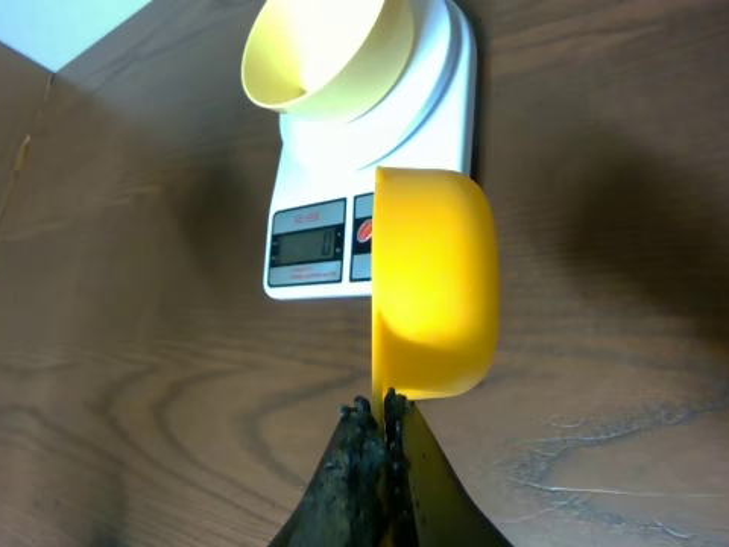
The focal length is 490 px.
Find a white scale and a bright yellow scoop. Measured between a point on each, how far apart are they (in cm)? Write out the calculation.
White scale: pixel (413, 131), depth ≈ 29.7 cm
Bright yellow scoop: pixel (435, 252), depth ≈ 11.0 cm
Offset in the image plane ≈ 8.1 cm
Depth offset = 29.7 − 11.0 = 18.7 cm
Distance = √(offset in the image plane² + depth offset²) = √(8.1² + 18.7²) = 20.4 cm
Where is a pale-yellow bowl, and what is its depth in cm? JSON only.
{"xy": [330, 46], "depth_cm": 33.7}
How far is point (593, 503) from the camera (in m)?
0.206
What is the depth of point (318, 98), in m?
0.276
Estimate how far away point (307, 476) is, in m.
0.295
